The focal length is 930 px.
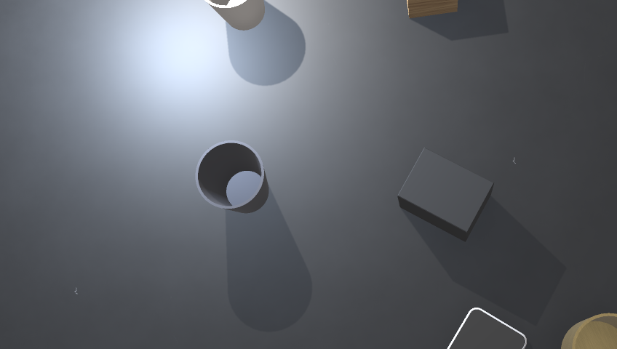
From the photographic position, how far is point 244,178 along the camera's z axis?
116.4 centimetres

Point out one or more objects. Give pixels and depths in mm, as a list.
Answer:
- box (444, 194): 1054 mm
- cup (232, 177): 1166 mm

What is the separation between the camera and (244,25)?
118.6 cm

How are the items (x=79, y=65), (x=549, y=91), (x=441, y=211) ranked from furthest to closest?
(x=79, y=65), (x=549, y=91), (x=441, y=211)

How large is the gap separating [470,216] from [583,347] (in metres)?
0.203

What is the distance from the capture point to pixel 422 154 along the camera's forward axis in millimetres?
1067

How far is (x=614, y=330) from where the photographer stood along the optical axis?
1066 millimetres

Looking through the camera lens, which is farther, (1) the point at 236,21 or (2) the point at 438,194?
(1) the point at 236,21

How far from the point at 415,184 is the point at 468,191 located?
5.9 centimetres

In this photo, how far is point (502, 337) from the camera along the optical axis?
1.077 metres

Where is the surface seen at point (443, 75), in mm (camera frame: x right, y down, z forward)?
(168, -124, 1162)

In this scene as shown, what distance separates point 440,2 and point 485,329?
1.303 ft

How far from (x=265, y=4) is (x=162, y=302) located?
1.323 feet

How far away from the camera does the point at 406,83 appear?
116.6cm

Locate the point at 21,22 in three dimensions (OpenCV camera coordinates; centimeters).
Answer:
(-38.7, -20.5, 125.7)

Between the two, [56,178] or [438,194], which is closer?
[438,194]

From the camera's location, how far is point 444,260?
3.651 feet

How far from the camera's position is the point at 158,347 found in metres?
1.137
